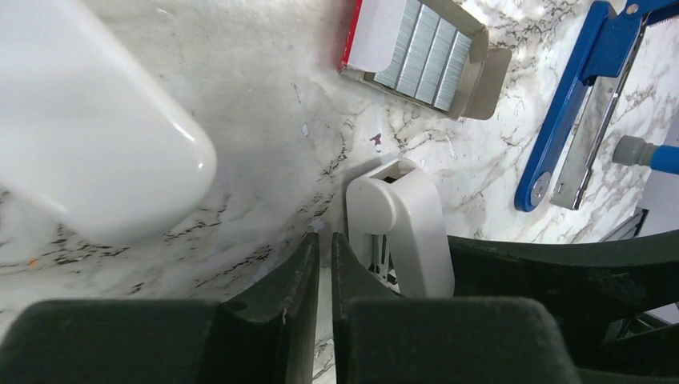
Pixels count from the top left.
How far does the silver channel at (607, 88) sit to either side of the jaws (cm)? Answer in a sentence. The left/right displacement of the silver channel at (607, 88) relative to the tool tip is 18.8 cm to the right.
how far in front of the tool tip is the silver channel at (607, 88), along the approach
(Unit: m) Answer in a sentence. The gripper's remaining advance to be level with the silver channel at (607, 88) is 0.123 m.
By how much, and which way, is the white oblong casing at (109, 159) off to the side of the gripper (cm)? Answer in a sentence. The sideways correction needed to align the end effector with the white oblong casing at (109, 159) is 3.0 cm to the left.
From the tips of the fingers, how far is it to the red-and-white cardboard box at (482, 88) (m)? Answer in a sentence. The distance separating the red-and-white cardboard box at (482, 88) from the fingertips is 0.104 m.
